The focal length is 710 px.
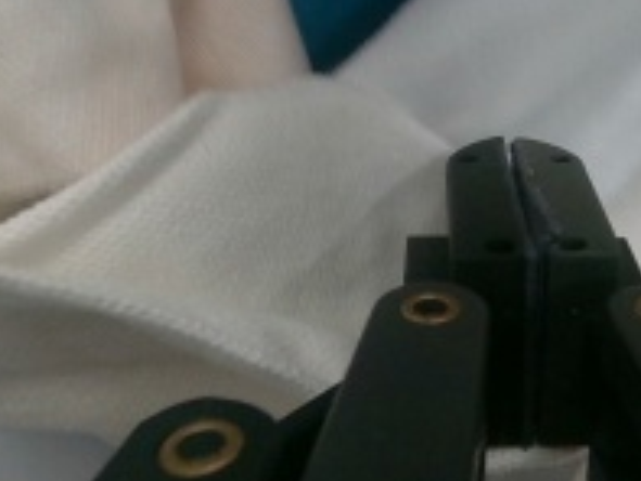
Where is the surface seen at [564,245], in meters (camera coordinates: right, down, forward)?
(0.030, 0.001, 0.082)

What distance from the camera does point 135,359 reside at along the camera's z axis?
118mm

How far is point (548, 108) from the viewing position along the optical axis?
0.141 metres

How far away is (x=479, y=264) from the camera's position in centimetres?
8.2

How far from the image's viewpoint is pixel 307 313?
123 millimetres

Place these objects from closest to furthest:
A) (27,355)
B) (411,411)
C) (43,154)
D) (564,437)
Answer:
1. (411,411)
2. (564,437)
3. (27,355)
4. (43,154)

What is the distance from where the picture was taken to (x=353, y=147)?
0.134 meters

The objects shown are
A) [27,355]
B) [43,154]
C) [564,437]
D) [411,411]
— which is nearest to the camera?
[411,411]

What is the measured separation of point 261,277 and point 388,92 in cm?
4.5

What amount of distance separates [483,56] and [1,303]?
9.1 centimetres

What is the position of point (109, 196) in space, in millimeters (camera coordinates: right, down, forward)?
(-34, -7, 124)

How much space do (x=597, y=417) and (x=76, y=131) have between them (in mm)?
111

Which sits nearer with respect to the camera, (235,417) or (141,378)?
(235,417)

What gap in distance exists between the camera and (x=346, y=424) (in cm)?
6.2

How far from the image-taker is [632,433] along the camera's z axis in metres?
0.071

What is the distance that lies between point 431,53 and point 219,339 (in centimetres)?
6.7

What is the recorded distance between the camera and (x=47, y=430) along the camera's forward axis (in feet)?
0.392

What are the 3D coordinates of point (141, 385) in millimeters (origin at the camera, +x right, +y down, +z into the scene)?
(-27, 22, 118)

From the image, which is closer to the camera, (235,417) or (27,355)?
(235,417)

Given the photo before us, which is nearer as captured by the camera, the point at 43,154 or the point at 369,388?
the point at 369,388

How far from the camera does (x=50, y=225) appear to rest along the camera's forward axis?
0.118 m

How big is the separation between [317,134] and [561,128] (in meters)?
0.052

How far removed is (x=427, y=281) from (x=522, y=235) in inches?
0.53
